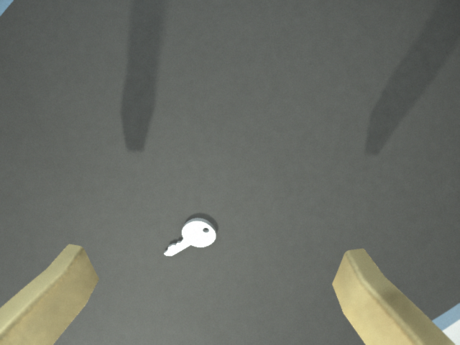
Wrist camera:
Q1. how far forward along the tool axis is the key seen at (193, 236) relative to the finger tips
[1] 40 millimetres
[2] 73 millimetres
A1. [1] 40 millimetres

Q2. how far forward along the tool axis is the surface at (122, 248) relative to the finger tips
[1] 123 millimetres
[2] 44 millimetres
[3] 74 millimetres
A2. [2] 44 millimetres

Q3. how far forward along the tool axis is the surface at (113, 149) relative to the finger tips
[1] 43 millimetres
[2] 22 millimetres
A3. [1] 43 millimetres

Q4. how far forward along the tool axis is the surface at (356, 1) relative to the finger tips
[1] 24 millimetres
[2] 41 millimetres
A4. [2] 41 millimetres

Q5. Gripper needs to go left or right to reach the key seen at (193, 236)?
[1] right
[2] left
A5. [2] left

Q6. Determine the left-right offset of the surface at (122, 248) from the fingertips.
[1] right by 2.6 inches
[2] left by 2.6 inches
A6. [2] left by 2.6 inches

